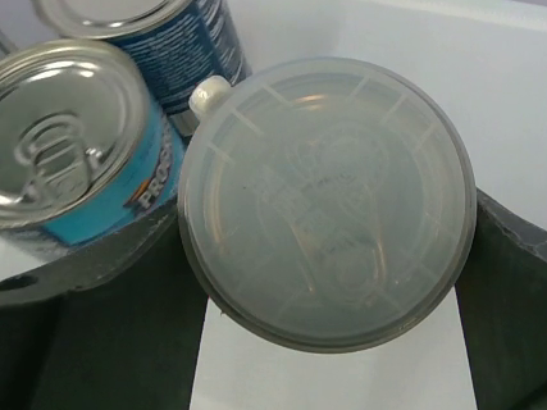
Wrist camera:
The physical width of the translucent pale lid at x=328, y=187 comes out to 6.5 cm.
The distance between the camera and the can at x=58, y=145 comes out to 19.1 cm.
